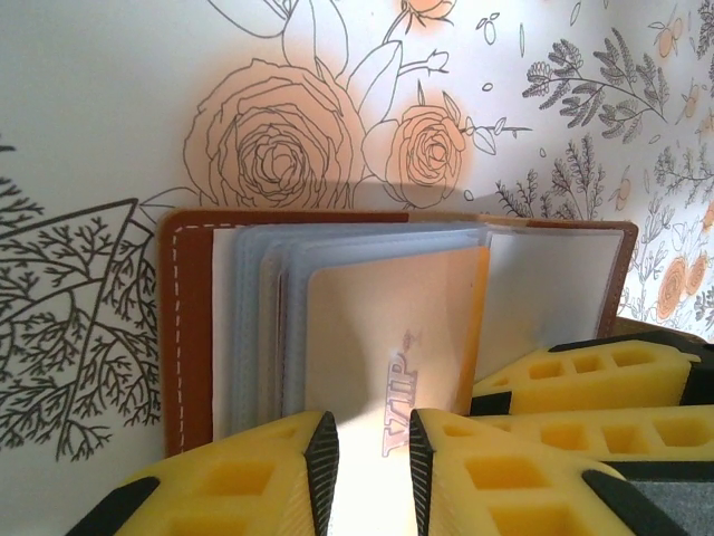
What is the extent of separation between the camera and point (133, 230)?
2.96 inches

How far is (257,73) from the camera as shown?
8.1 centimetres

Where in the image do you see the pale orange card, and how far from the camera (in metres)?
(379, 324), 0.095 metres

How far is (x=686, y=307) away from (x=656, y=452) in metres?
0.247

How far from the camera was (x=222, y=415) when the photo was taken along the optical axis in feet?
0.278

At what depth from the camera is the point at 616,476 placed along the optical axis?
0.201 ft

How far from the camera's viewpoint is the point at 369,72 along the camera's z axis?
0.315 ft

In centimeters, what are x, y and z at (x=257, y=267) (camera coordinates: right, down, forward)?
(-1.9, 0.0, 7.9)

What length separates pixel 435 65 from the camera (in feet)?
0.350

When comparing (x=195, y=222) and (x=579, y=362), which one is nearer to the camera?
(x=195, y=222)

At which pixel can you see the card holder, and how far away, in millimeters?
(185,335), 78 millimeters

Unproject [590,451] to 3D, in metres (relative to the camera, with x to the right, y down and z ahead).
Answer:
(0.049, 0.039, 0.092)

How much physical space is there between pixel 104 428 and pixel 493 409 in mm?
98

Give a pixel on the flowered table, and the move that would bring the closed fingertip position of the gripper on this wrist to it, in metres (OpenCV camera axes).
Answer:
(89,112), offset (-0.044, -0.059, -0.026)

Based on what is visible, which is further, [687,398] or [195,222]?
[687,398]

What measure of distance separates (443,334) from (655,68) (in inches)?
6.15

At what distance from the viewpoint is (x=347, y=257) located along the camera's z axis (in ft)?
0.279

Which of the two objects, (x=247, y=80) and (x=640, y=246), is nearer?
(x=247, y=80)

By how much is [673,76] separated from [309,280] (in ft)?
0.658

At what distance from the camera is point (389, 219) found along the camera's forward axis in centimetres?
10.7
